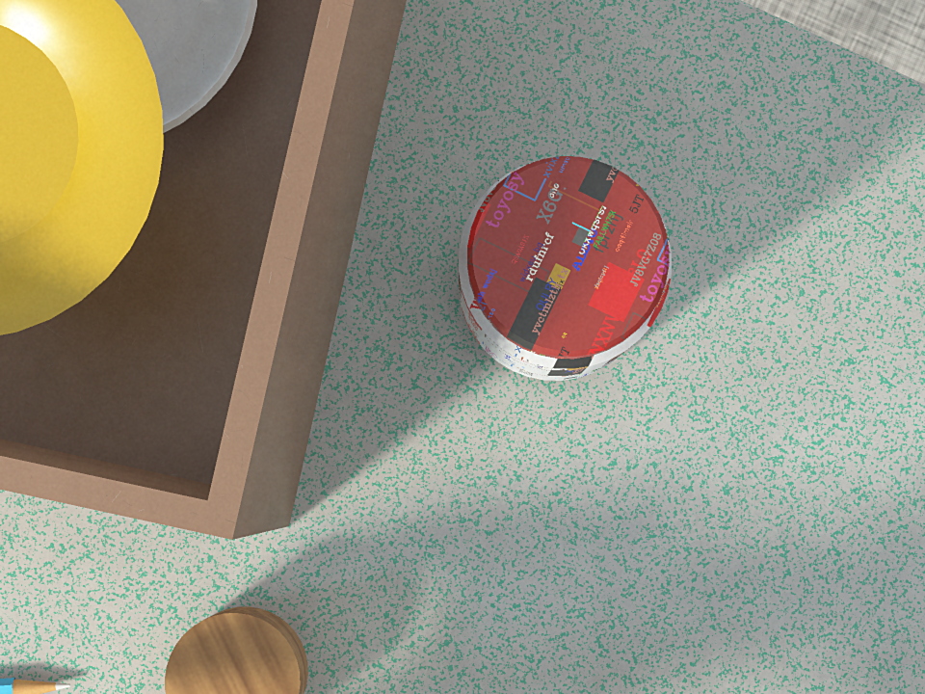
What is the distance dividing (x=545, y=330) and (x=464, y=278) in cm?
4.2

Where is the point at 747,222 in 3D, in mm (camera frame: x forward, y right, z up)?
(693, 125, 55)

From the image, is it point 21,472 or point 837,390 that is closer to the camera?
point 21,472

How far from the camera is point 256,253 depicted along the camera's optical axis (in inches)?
27.10

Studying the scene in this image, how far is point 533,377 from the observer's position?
677 millimetres

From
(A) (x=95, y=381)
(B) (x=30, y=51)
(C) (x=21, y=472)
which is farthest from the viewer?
(A) (x=95, y=381)

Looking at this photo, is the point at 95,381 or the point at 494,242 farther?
the point at 95,381

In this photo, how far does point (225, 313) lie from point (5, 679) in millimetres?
180

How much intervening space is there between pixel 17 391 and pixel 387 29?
22.2 cm

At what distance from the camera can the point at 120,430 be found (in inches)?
26.83

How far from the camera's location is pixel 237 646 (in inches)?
25.30

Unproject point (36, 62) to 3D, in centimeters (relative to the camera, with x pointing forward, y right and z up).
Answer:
(56.8, -15.3, 10.2)

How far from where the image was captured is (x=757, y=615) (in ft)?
2.224

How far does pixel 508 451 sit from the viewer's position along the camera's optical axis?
0.684 meters

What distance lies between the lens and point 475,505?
26.84 inches

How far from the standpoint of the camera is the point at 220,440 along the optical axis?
2.235 feet

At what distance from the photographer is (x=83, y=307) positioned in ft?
2.251

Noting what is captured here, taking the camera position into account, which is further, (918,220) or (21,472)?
(918,220)

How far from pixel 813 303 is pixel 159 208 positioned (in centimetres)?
28.8

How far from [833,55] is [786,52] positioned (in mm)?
21

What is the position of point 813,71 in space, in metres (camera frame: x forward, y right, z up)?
(0.699, 0.155, 0.121)

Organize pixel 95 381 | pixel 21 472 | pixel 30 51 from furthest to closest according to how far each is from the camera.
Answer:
1. pixel 95 381
2. pixel 30 51
3. pixel 21 472

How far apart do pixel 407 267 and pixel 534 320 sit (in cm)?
11.2
